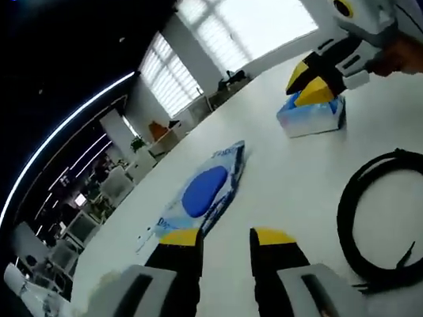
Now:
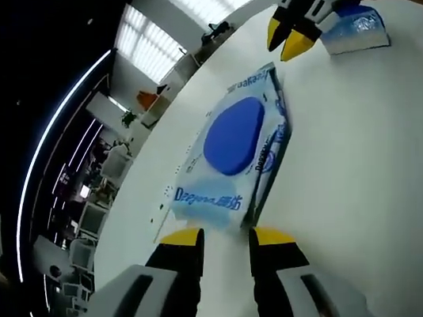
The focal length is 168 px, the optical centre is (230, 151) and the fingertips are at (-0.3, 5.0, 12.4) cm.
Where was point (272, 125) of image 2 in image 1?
[225, 190]
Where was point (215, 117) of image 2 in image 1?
[196, 175]
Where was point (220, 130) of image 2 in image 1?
[196, 186]
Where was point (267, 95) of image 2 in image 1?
[229, 168]
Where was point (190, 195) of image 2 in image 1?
[166, 224]
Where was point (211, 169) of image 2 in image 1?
[183, 211]
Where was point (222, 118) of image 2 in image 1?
[200, 178]
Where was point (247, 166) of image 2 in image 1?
[202, 214]
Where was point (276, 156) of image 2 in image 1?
[218, 211]
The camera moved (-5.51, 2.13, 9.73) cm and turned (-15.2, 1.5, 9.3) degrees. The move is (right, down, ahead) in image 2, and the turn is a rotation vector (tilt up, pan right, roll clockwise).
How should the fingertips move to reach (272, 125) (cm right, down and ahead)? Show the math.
Match in image 1: (225, 190)
Lens distortion: small
With the camera's turn undone = (225, 190) rotated by (15.2, -1.5, -9.3) degrees = (223, 146)
Parallax in x = 223 - 272 = -49 px
Pixels from centre = 223 - 230 = -7 px
Depth = (focal length * move right - pixels from centre * move ahead) / parallax = (168 * (-5.51) - (-7) * 9.73) / (-49) = (-925.68 - (-68.11)) / (-49) = -857.57 / (-49) = 17.5 cm
Right of the camera: about 4.6 cm
Down from the camera: about -2.8 cm
From the fingertips = (right, down, depth) - fingertips = (4.6, -2.8, 17.5) - (-0.3, 5.0, 12.4) = (4.9, -7.8, 5.1) cm
If I closed now, would that point be between the fingertips? no
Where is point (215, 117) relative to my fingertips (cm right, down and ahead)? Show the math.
Match in image 1: (196, 175)
Lens distortion: small
With the camera's turn undone = (196, 175) rotated by (15.2, -1.5, -9.3) degrees = (192, 136)
Parallax in x = 192 - 215 = -23 px
Pixels from centre = 192 - 230 = -38 px
Depth = (focal length * move right - pixels from centre * move ahead) / parallax = (168 * (-5.51) - (-38) * 9.73) / (-23) = (-925.68 - (-369.74)) / (-23) = -555.94 / (-23) = 24.2 cm
Right of the camera = (x - centre x) * depth / focal length = (215 - 230) * 24.2 / 168 = -2.2 cm
Down from the camera = (y - centre y) * depth / focal length = (117 - 151) * 24.2 / 168 = -4.9 cm
From the fingertips = (right, down, depth) - fingertips = (-2.2, -4.9, 24.2) - (-0.3, 5.0, 12.4) = (-1.9, -9.9, 11.8) cm
If I closed now, would that point be between the fingertips? no
